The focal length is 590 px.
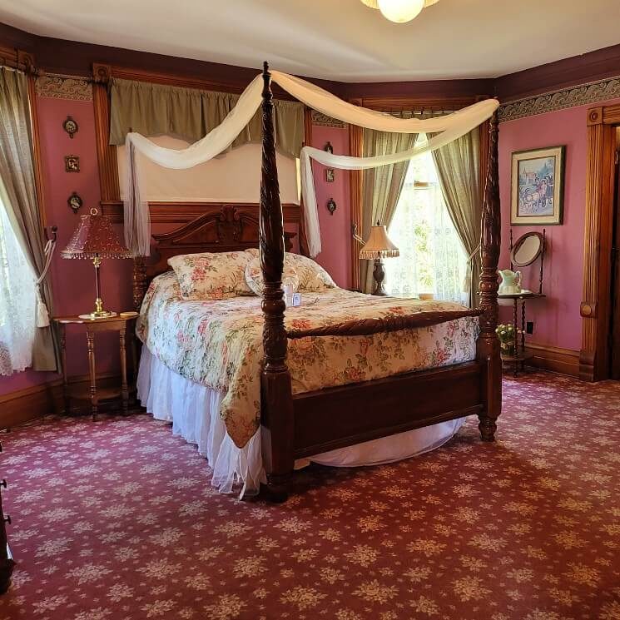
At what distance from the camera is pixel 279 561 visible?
2.37 meters

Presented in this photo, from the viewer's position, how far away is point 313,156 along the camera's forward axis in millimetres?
4938

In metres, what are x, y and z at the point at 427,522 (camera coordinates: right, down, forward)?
(0.53, 0.96, 2.65)

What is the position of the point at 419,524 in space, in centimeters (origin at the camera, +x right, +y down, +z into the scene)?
(49, 96, 263)

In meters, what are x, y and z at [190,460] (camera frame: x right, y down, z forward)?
(-0.71, 0.90, 3.49)

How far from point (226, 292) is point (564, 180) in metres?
3.10

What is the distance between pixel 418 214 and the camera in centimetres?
585

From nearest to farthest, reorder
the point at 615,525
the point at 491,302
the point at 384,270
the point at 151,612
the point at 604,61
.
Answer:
the point at 151,612 → the point at 615,525 → the point at 491,302 → the point at 604,61 → the point at 384,270

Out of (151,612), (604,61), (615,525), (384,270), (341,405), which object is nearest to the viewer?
(151,612)

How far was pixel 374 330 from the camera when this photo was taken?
122 inches

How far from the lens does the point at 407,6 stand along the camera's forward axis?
3.04 metres

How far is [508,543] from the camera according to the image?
2.45m

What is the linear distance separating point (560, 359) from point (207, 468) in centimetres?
347

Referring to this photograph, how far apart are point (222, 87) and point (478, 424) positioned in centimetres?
345

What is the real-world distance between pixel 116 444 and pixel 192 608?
1.89 metres

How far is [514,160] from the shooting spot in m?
5.51

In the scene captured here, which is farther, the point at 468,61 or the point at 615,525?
the point at 468,61

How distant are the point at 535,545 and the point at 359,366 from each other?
3.87ft

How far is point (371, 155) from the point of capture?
5.61 metres

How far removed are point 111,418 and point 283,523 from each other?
213 centimetres

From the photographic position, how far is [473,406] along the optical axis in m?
3.59

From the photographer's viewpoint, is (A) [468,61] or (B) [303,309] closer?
(B) [303,309]
